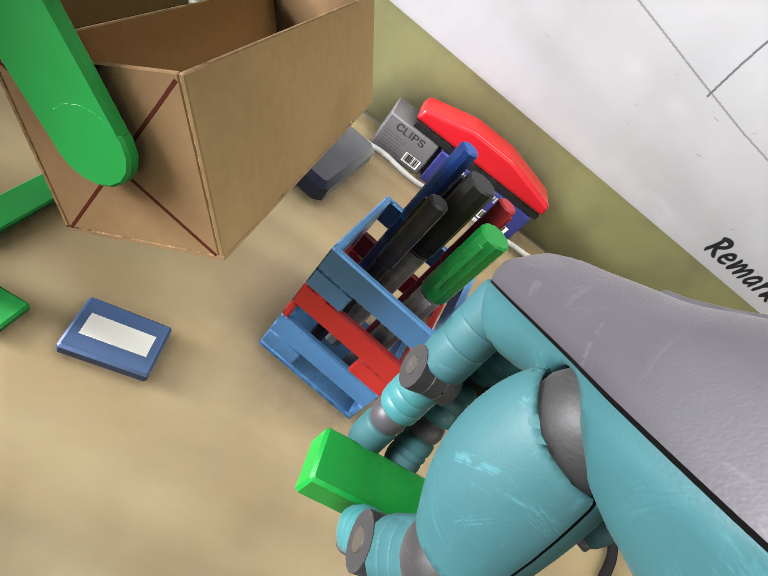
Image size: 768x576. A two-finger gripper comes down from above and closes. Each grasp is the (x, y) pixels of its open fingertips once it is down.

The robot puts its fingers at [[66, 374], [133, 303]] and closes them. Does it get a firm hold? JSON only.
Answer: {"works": true}

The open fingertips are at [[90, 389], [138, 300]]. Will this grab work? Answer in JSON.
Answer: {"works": true}

